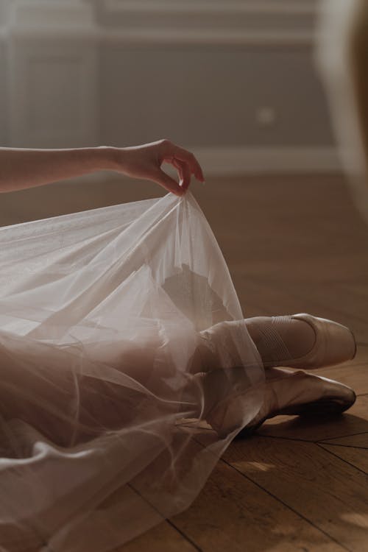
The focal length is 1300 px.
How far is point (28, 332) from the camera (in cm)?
201.5
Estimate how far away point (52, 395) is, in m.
1.914
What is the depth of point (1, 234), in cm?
212.6
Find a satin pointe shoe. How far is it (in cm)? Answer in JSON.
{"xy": [300, 396], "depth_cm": 211.6}
